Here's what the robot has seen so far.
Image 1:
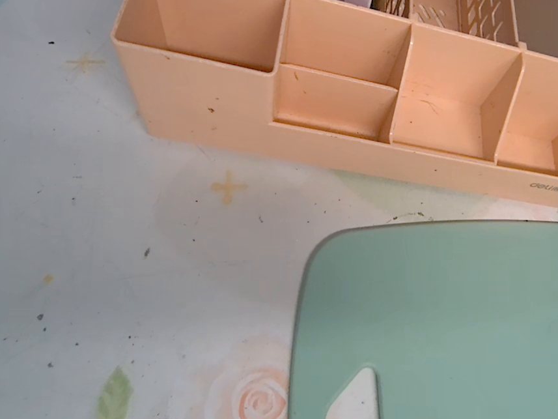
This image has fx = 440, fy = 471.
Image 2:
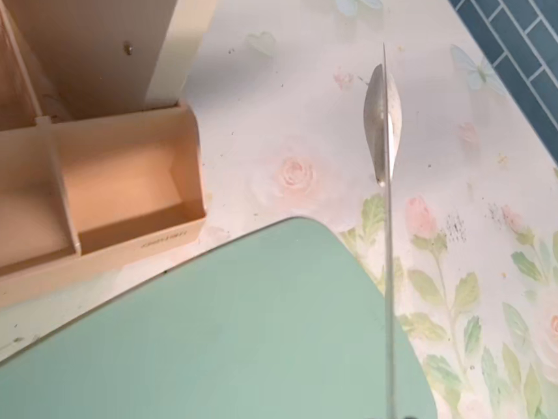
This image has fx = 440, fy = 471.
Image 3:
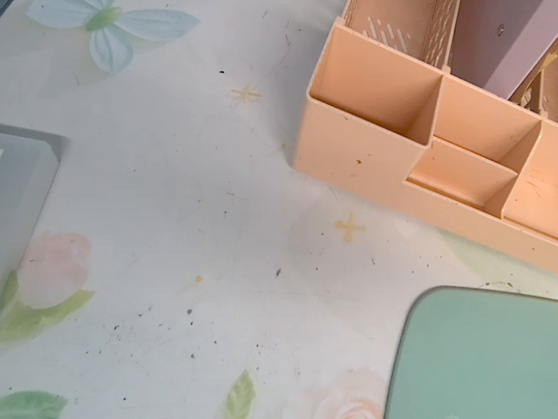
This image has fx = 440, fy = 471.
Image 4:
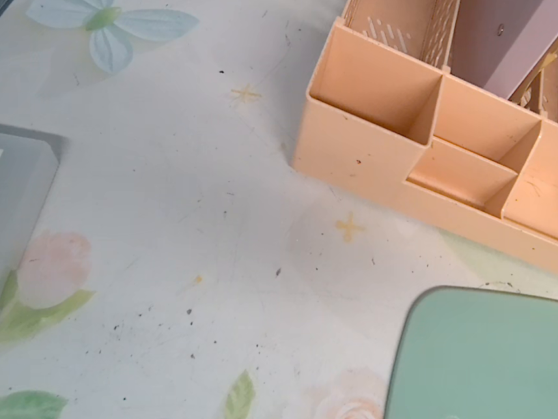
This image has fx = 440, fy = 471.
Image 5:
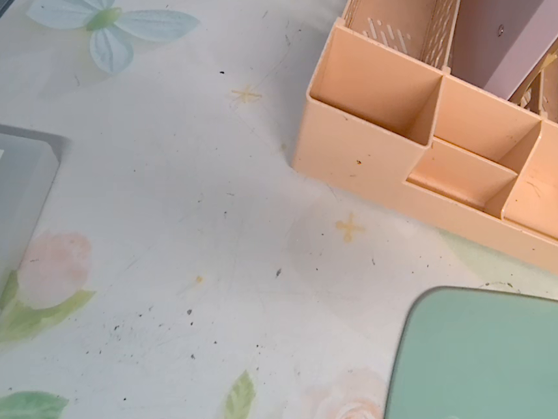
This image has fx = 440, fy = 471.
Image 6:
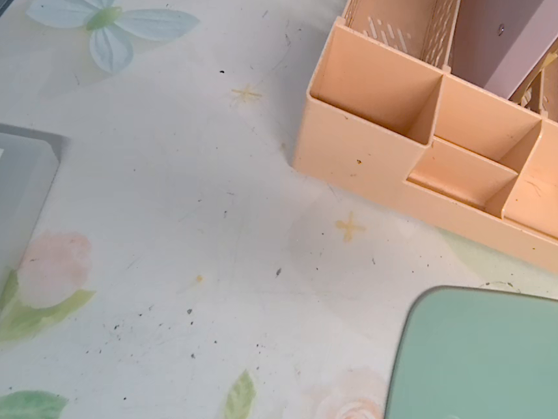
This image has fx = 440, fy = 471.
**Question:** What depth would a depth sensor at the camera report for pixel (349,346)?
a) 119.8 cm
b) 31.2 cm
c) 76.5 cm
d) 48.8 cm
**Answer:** b)

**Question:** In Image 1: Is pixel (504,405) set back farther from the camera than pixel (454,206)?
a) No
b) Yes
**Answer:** a)

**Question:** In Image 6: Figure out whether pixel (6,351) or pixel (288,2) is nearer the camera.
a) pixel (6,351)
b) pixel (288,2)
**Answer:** a)

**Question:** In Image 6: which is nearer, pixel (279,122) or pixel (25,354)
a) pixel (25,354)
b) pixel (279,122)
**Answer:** a)

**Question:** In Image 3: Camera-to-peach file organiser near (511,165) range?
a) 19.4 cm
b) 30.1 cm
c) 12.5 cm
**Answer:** b)

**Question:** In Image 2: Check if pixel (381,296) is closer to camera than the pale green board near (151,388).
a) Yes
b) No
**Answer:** b)

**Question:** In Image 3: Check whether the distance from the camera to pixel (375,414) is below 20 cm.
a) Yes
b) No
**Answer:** b)

